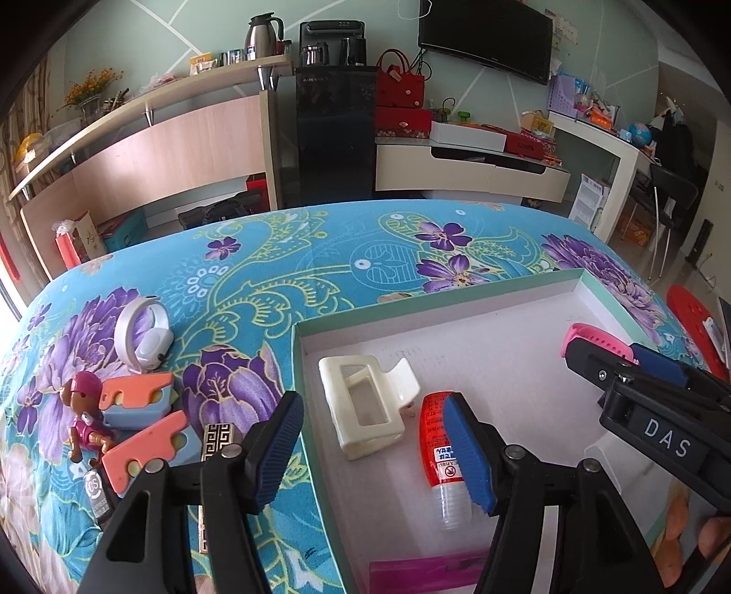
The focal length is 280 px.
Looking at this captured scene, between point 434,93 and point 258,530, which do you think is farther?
point 434,93

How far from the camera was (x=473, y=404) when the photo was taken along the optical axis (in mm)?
165

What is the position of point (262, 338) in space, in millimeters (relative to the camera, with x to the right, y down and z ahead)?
(-82, 12, 202)

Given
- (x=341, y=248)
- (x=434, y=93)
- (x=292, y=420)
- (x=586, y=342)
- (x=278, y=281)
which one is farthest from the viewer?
(x=434, y=93)

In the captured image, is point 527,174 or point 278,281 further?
point 527,174

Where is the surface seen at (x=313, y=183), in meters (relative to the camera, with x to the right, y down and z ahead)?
(-0.251, -0.602, 1.093)

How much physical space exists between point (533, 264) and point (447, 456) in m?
0.25

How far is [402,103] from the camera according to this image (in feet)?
3.52

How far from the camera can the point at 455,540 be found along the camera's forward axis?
108 mm

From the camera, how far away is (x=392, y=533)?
113 millimetres

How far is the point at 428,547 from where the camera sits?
0.351 feet

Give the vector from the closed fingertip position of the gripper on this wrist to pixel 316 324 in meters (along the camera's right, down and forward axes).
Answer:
(-0.034, -0.034, 0.046)

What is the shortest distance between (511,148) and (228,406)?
1737mm

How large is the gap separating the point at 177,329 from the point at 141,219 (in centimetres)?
162.5

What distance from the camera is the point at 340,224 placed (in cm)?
30.6

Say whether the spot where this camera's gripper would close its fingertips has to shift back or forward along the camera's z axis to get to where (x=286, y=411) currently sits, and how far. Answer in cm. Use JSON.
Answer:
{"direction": "back", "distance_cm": 3.5}

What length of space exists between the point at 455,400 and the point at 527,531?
0.203 feet

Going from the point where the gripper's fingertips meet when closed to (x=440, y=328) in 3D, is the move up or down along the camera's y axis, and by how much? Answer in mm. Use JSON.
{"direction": "up", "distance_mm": 30}

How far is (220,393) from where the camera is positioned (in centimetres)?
16.9

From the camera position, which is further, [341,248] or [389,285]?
[341,248]

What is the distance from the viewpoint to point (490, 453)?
0.237 ft

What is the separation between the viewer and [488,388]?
0.17 meters

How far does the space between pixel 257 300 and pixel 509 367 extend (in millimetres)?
207

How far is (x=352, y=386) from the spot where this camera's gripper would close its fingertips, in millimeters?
18

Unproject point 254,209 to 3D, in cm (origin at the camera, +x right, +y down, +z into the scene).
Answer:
(-51.0, -49.5, 108.4)

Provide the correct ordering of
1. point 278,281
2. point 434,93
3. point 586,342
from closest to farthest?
1. point 586,342
2. point 278,281
3. point 434,93

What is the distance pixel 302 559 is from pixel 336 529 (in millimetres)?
33
